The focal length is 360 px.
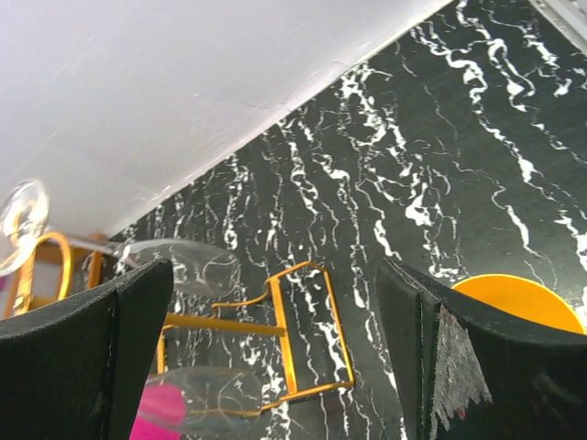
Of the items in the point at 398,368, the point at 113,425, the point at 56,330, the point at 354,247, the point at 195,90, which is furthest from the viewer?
the point at 195,90

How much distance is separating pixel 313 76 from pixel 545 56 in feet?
1.09

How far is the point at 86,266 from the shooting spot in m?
0.88

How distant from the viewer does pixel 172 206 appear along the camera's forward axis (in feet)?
2.48

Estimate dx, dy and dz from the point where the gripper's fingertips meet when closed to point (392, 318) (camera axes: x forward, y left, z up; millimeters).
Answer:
(-21, -43, -17)

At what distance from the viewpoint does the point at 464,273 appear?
0.39m

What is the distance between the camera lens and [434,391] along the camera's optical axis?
93mm

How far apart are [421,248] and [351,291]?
0.10m

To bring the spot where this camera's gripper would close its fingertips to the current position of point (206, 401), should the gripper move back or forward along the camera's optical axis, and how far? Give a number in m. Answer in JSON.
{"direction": "forward", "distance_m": 0.152}

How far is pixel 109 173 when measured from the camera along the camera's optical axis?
721 mm

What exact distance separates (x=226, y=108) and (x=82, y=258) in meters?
0.57

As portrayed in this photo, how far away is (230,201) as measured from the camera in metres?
0.66

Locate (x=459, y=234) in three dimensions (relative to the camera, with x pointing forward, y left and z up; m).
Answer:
(0.412, -0.189, -0.012)

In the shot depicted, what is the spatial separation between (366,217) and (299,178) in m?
0.14

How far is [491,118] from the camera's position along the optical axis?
43.5cm

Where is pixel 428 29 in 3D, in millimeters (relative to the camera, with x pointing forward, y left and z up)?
(533, -201, 289)

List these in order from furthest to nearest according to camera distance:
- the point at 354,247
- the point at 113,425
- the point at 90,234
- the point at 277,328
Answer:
the point at 90,234, the point at 354,247, the point at 277,328, the point at 113,425

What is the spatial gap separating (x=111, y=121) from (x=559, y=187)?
66.1cm

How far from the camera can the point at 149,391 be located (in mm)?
271

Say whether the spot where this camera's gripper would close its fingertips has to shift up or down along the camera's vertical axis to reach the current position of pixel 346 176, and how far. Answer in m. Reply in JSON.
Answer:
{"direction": "up", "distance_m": 0.086}

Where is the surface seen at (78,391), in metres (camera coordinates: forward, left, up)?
(0.080, 0.048, -0.038)

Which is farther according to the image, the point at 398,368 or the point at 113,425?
the point at 398,368

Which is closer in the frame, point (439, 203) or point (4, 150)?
point (439, 203)

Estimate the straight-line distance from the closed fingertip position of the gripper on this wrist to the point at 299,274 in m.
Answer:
0.37

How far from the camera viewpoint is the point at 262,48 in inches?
22.19

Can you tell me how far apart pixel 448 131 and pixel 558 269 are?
20.7 centimetres

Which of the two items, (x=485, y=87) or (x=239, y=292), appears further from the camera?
(x=239, y=292)
